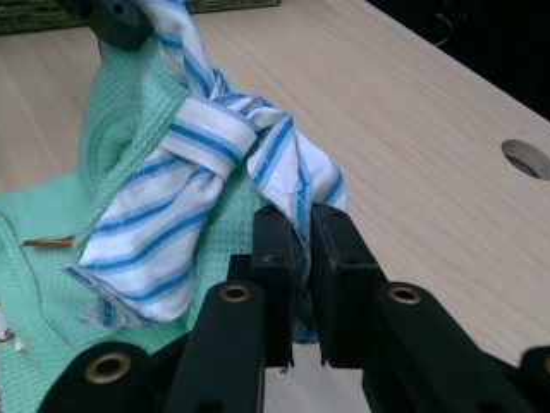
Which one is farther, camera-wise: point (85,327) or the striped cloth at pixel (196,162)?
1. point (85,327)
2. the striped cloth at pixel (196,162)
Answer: 1. point (85,327)
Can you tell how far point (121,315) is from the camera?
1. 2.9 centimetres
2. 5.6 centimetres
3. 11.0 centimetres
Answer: 3. 11.0 centimetres
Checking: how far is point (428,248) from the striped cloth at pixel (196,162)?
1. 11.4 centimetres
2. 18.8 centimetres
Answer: 2. 18.8 centimetres
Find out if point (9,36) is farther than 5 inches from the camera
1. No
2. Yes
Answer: 2. Yes
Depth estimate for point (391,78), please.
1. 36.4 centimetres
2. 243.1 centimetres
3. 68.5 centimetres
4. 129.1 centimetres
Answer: 1. 36.4 centimetres
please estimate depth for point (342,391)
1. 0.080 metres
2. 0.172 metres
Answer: 2. 0.172 metres
